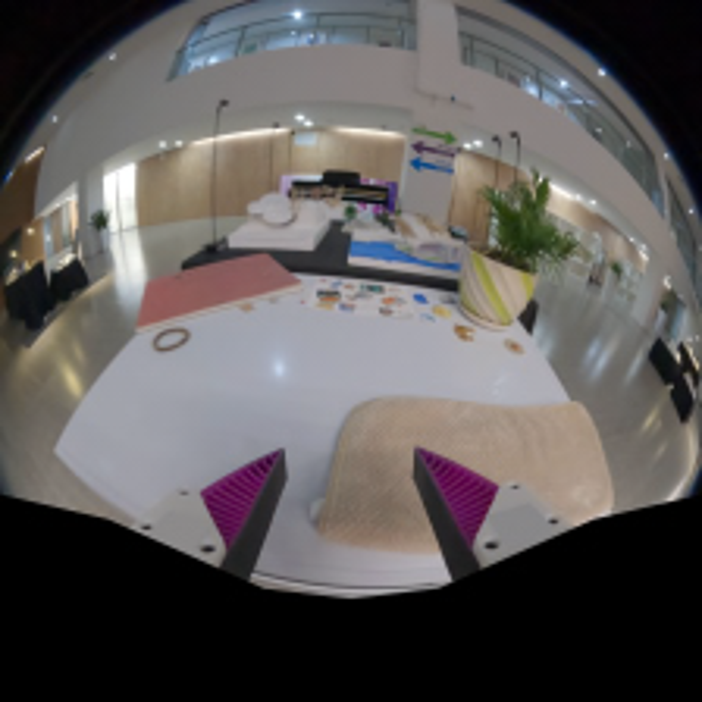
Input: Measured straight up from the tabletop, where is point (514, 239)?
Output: It's 7.7 in up.
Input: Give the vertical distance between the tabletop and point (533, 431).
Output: Its height is 0.6 in.
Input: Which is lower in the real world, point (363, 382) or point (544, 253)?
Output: Point (363, 382) is lower.
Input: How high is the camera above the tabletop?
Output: It's 10.1 in up.
